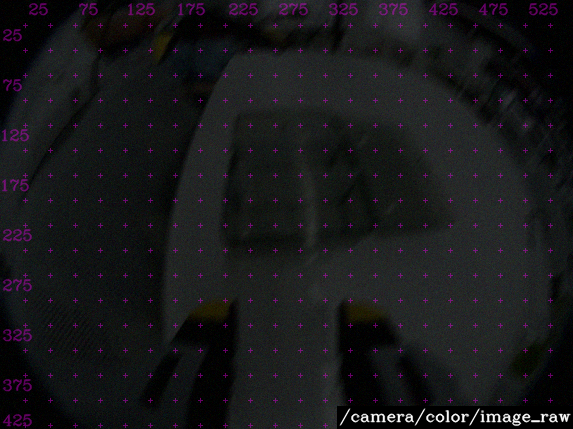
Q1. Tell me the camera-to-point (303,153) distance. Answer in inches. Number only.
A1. 8.1

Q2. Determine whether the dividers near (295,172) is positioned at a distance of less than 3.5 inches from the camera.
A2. no

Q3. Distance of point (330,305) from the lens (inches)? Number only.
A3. 5.8

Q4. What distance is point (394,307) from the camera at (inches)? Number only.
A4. 5.7

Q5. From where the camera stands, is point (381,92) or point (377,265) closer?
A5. point (377,265)

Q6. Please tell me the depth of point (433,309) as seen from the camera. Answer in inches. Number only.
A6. 5.4

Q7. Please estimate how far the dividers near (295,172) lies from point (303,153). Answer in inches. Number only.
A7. 2.8

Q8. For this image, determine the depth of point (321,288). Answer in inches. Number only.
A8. 6.1

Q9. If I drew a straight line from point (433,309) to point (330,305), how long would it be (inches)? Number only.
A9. 4.7

